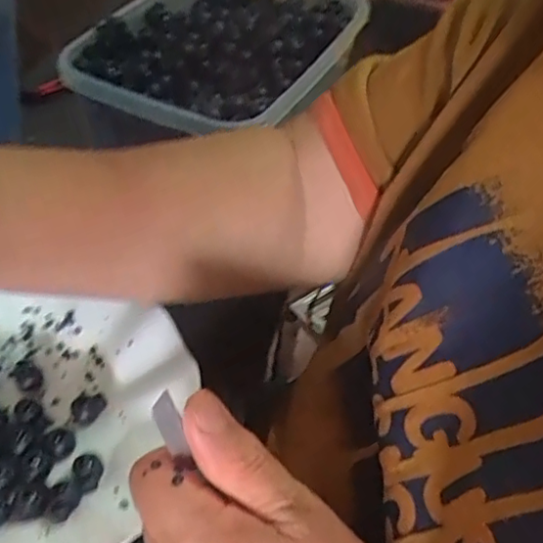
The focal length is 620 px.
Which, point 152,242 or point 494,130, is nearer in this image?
point 494,130

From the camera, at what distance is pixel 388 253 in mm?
295

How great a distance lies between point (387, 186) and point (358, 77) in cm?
6.3

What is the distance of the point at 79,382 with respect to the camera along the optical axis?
1.156 ft

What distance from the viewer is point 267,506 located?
218 mm

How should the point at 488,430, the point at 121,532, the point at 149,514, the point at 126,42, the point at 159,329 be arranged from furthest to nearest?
the point at 126,42 > the point at 159,329 > the point at 121,532 > the point at 488,430 > the point at 149,514

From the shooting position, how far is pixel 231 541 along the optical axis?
0.682ft

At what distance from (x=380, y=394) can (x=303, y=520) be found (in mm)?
71

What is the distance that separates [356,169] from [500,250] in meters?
0.092

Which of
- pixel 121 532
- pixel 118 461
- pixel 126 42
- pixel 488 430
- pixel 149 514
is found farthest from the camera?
pixel 126 42

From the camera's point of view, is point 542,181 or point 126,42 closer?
point 542,181

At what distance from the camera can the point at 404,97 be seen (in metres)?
0.296

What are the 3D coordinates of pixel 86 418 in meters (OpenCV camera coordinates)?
(-0.100, 0.079, 0.331)

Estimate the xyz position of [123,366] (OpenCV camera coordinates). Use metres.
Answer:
(-0.085, 0.055, 0.355)

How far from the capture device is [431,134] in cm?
28.3

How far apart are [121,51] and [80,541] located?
0.317m

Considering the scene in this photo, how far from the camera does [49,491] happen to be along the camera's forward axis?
0.979 feet

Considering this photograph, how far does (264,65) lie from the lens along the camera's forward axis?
48.8cm

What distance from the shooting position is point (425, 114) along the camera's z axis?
11.38 inches

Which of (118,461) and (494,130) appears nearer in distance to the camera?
(494,130)

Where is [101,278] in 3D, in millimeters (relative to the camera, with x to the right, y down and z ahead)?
(-76, 3, 275)

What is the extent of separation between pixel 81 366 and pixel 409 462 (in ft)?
0.651
